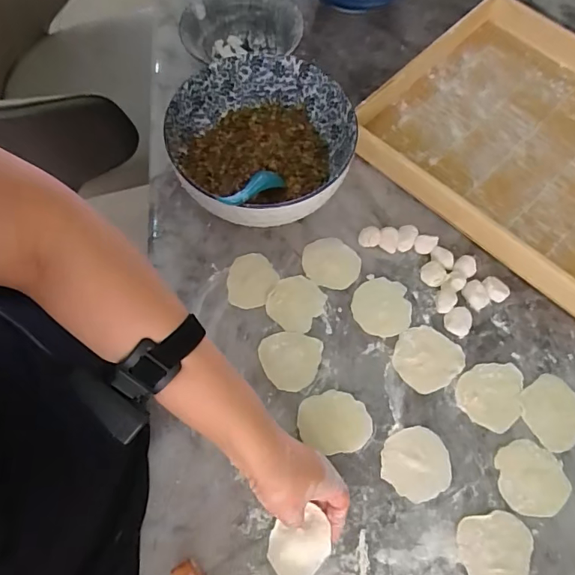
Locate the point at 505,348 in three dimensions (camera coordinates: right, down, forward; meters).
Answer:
(0.248, 0.070, 0.531)

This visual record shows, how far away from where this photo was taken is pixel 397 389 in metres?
0.51

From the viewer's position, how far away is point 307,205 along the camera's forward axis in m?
0.50

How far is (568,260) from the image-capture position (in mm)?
569

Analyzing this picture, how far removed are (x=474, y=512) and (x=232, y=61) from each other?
0.56m

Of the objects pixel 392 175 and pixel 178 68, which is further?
pixel 178 68

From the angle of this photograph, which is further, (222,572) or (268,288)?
(268,288)

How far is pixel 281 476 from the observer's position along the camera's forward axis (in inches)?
13.83

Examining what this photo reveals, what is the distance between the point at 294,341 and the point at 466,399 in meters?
0.20

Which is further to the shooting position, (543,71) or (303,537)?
(543,71)

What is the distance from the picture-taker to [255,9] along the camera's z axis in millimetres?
640

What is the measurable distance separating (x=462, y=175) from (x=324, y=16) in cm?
32.2

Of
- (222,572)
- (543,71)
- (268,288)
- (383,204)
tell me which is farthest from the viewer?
(543,71)

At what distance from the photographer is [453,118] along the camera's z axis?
65.3 cm

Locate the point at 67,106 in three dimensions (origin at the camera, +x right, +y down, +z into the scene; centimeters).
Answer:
(-35.4, -29.0, 75.0)

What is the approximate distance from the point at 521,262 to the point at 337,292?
0.714 ft

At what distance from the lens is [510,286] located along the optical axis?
564 mm

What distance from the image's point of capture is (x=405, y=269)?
56.6 cm

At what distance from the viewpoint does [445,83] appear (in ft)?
2.22

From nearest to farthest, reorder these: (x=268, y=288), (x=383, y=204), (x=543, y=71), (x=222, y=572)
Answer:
1. (x=222, y=572)
2. (x=268, y=288)
3. (x=383, y=204)
4. (x=543, y=71)

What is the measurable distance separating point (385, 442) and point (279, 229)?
278 millimetres

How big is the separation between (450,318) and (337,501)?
0.24 m

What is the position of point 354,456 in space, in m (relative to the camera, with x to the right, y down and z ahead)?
(0.070, 0.178, 0.477)
